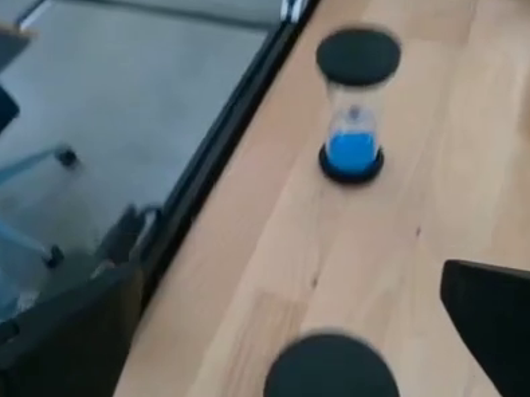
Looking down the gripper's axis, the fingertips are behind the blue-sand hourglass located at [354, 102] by 17.7 cm.
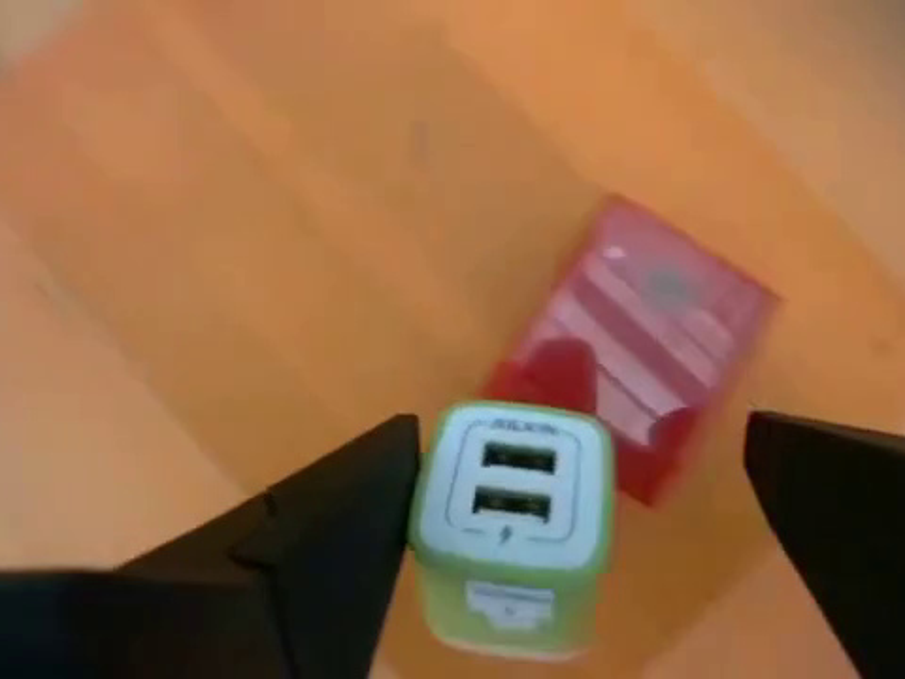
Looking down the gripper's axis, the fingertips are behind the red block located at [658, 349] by 3.3 cm.
